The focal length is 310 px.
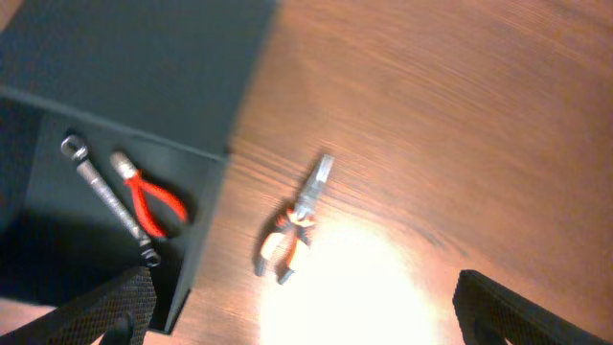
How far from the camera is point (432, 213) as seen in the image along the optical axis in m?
0.40

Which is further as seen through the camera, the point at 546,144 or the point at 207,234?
the point at 546,144

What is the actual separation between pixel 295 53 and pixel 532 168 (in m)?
0.34

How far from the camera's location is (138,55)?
28.0cm

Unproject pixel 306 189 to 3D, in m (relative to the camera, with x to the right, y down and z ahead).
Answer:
(0.003, 0.021, 0.366)

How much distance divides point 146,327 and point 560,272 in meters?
0.54

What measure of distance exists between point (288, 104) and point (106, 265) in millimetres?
284

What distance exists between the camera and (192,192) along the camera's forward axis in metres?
0.36

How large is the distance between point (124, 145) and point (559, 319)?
1.237ft

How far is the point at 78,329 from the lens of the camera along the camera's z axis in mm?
65

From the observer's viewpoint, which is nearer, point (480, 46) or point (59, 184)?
point (59, 184)

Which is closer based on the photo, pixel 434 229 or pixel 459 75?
pixel 459 75

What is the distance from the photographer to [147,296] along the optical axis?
93mm

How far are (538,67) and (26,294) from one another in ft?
1.96

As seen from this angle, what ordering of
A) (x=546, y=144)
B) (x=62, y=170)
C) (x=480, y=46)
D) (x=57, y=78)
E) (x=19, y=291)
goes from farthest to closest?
(x=546, y=144)
(x=480, y=46)
(x=62, y=170)
(x=19, y=291)
(x=57, y=78)

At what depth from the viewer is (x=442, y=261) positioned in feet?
1.35

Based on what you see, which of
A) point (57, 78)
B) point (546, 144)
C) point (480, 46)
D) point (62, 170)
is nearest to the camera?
point (57, 78)

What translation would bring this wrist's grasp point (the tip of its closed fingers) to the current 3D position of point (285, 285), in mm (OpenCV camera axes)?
(-22, 109, 299)

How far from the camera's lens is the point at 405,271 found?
408 mm

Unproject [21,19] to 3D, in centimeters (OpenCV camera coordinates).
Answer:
(-24.2, -13.0, 26.5)

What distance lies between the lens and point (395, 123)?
1.210 ft

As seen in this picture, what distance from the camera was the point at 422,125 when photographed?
0.37 metres

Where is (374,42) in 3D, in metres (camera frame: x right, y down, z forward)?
(0.079, -0.145, 0.349)

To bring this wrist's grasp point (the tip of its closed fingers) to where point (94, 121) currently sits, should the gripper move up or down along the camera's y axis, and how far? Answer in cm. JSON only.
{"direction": "up", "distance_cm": 7.7}

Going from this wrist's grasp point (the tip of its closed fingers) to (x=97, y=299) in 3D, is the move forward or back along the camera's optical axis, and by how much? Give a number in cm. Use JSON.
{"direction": "back", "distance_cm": 2.3}

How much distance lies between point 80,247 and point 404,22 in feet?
1.48

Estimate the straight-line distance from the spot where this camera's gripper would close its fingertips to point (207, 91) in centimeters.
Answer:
23.7
